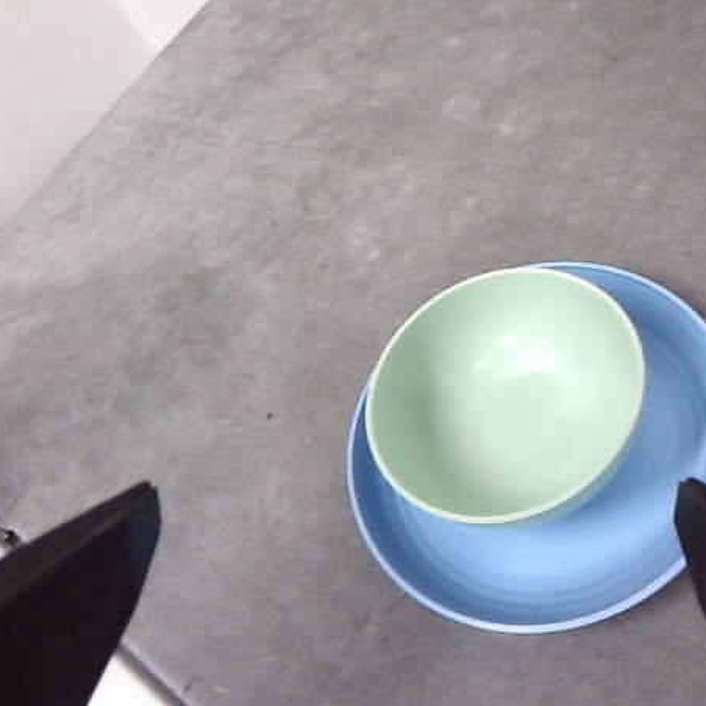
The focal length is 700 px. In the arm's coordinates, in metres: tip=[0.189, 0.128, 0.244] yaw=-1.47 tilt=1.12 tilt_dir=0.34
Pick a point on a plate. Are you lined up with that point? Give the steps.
Plate: at (694, 431)
Where the gripper would land if it went straight down: below the picture
Error right in the picture: about 0.045 m
Error up in the picture: about 0.124 m
Picture right, in the arm's axes = (cos(yaw), sin(yaw)) = (cos(-1.47), sin(-1.47)) = (0.101, -0.995)
Picture up, in the arm's axes = (-sin(yaw), cos(yaw)) = (0.995, 0.101)
Move = error right * picture right + error up * picture up = 0.045 * (0.101, -0.995) + 0.124 * (0.995, 0.101) = (0.128, -0.032) m
New position = tip + move = (0.189, 0.128) + (0.128, -0.032) = (0.317, 0.096) m
Length of the move = sqrt(0.128^2 + (-0.032)^2) = 0.132 m
Lined up (within 0.02 m)? 0.132 >= 0.02, so no
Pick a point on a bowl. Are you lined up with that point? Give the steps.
Bowl: at (506, 394)
Where the gripper would land if it went straight down: below the picture
Error right in the picture: about -0.044 m
Error up in the picture: about 0.167 m
Picture right, in the arm's axes = (cos(yaw), sin(yaw)) = (cos(-1.47), sin(-1.47)) = (0.101, -0.995)
Picture up, in the arm's axes = (-sin(yaw), cos(yaw)) = (0.995, 0.101)
Move = error right * picture right + error up * picture up = -0.044 * (0.101, -0.995) + 0.167 * (0.995, 0.101) = (0.162, 0.061) m
New position = tip + move = (0.189, 0.128) + (0.162, 0.061) = (0.351, 0.189) m
Length of the move = sqrt(0.162^2 + 0.061^2) = 0.173 m
Lined up (within 0.02 m)? 0.173 >= 0.02, so no
